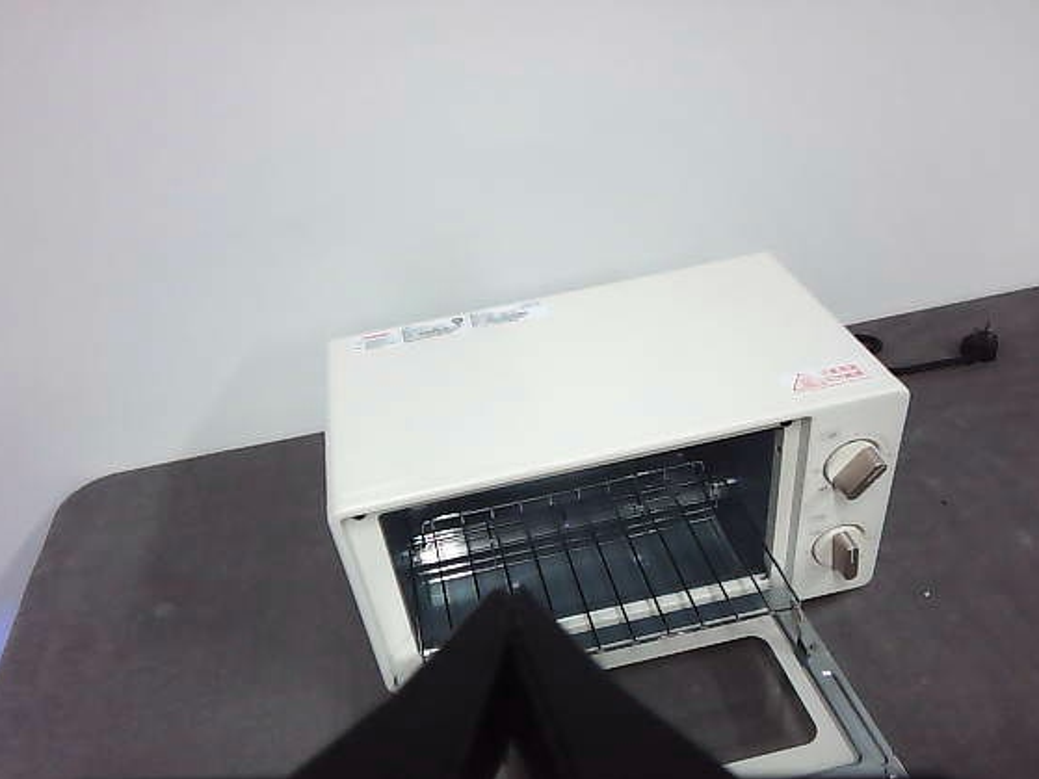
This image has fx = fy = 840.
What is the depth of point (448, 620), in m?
0.627
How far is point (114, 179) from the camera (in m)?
0.729
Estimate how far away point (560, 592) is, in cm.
63.3
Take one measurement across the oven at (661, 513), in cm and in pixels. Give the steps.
Actual size ≈ 37.0 cm
Edge pixels: (328, 509), (884, 517)
Size in pixels = √((884 − 328)² + (517 − 509)²) = 556 px
